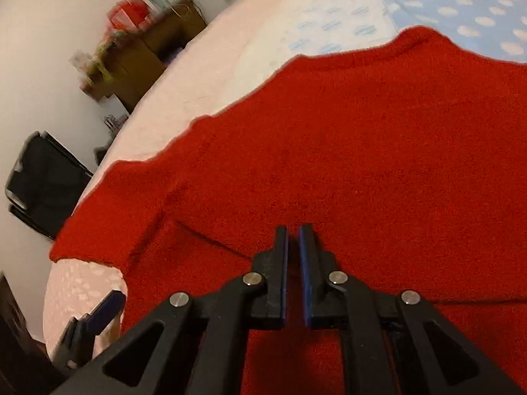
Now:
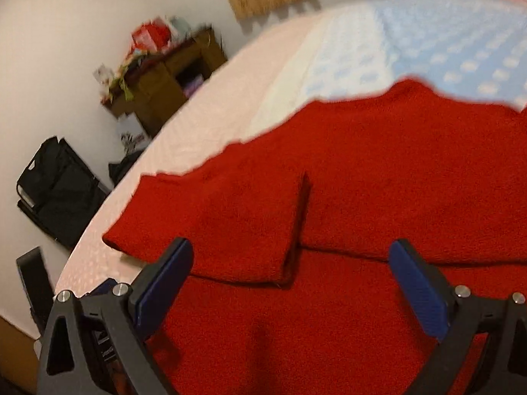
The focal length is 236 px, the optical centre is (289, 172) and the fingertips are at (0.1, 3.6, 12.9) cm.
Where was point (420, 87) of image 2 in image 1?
[435, 39]
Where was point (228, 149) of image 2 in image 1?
[196, 127]
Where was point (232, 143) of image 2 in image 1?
[200, 120]
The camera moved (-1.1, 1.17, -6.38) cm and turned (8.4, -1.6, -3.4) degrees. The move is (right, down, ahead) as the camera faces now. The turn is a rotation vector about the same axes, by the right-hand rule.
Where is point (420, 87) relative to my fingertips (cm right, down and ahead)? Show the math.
In image 1: (435, 39)
Lens distortion: too large to triangulate
Estimated depth ≈ 22.6 cm
Right of the camera ≈ 14.9 cm
Down from the camera ≈ -9.6 cm
From the fingertips = (right, down, depth) - fingertips = (14.9, -9.6, 22.6) - (0.1, 3.6, 12.9) = (14.8, -13.2, 9.7) cm
Between the fingers? no
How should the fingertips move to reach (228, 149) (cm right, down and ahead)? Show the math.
In image 1: (196, 127)
Lens distortion: too large to triangulate
Estimated depth ≈ 29.9 cm
Right of the camera ≈ -7.9 cm
Down from the camera ≈ -2.9 cm
From the fingertips = (right, down, depth) - fingertips = (-7.9, -2.9, 29.9) - (0.1, 3.6, 12.9) = (-8.0, -6.5, 17.0) cm
Between the fingers? no
